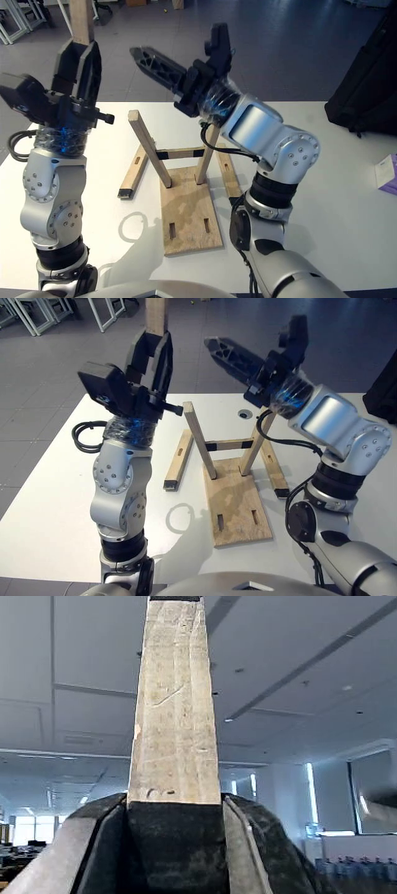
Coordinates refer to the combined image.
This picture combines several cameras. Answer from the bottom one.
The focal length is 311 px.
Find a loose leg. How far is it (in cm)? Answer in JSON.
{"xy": [173, 698], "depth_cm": 12.5}
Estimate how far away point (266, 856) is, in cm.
6.2
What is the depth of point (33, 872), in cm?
6.2
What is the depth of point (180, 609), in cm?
15.8
